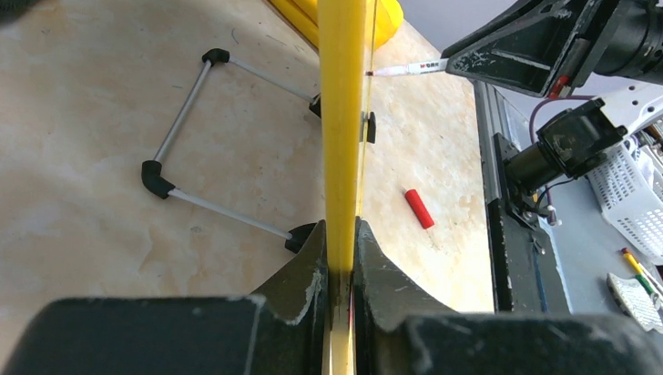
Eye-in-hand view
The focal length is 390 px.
Please tell me the depth of the spot at pixel 515,129 as seen from the camera.
A: 40.6 centimetres B: 77.2 centimetres C: 21.4 centimetres
B
Is the spot at pixel 460,15 or is the spot at pixel 21,179 the farther one from the camera?
A: the spot at pixel 460,15 B: the spot at pixel 21,179
A
Estimate depth: the spot at pixel 555,164.
A: 83.6 centimetres B: 54.9 centimetres
B
Okay, the spot at pixel 591,360 versus the spot at pixel 273,212: which one's closer to the camera?
A: the spot at pixel 591,360 B: the spot at pixel 273,212
A
Straight-line distance, the spot at pixel 460,15 to the spot at pixel 515,129?
A: 14.2 centimetres B: 8.0 centimetres C: 25.2 centimetres
C
Length of the straight line joining the spot at pixel 555,164 and the spot at pixel 591,360?
A: 29.9 centimetres B: 60.0 centimetres C: 7.4 centimetres D: 14.9 centimetres
B
